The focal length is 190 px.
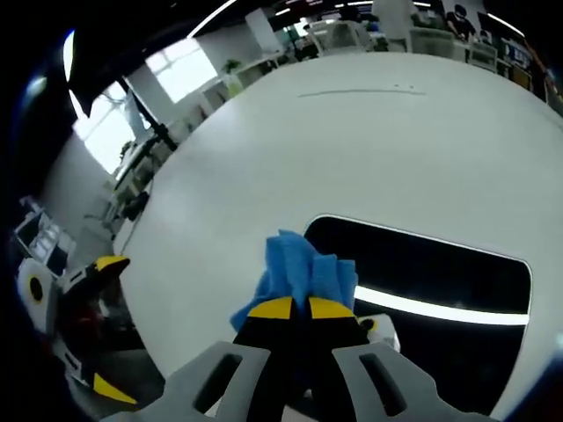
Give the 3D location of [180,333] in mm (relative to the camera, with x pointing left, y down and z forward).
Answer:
(126, 135, 150)

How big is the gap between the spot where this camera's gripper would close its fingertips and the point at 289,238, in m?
0.041

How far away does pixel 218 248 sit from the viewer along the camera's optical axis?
0.653ft

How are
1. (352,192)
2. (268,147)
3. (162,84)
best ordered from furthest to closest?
(162,84) → (268,147) → (352,192)

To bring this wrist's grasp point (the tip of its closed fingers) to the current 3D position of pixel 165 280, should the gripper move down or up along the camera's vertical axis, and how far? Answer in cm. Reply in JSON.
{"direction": "down", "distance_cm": 3.6}

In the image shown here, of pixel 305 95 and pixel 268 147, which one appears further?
pixel 305 95

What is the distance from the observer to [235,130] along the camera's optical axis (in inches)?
15.44

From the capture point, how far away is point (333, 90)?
0.346m

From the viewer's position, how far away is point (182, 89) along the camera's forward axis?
318.9cm

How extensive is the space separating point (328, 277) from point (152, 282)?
26.9cm

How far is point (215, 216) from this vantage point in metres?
0.234

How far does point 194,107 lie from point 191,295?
16.411ft

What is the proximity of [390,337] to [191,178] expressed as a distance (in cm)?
39.9

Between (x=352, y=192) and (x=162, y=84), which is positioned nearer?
(x=352, y=192)

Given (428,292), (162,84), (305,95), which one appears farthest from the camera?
(162,84)

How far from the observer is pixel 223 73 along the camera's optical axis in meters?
3.012

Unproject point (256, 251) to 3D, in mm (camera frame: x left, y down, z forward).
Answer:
(35, 36, 178)

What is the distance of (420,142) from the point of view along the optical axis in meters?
0.176

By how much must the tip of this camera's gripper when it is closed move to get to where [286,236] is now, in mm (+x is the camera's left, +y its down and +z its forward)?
(15, -40, 5)

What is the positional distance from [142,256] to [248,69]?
13.310 feet

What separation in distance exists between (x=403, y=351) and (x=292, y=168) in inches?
8.76

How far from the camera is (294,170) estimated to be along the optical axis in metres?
0.224

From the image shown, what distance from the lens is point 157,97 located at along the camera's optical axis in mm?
2808

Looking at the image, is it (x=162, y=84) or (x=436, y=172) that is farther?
(x=162, y=84)

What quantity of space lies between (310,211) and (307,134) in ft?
0.482

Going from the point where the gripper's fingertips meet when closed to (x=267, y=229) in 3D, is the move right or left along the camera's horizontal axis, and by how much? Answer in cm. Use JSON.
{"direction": "left", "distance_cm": 3.6}

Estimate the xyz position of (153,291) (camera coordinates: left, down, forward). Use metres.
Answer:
(0.206, 0.114, 0.202)
